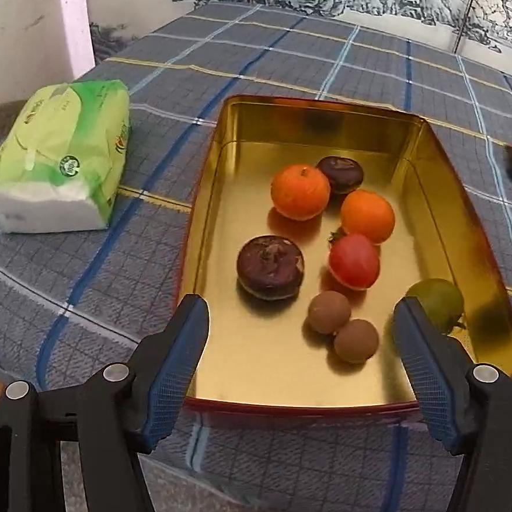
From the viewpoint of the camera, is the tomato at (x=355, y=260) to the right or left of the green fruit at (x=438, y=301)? Left.
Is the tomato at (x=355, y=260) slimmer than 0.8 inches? No.
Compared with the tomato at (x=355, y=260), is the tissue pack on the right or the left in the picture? Left.
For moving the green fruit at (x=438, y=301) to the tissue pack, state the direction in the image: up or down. Up.
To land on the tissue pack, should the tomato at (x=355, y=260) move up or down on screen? Up.
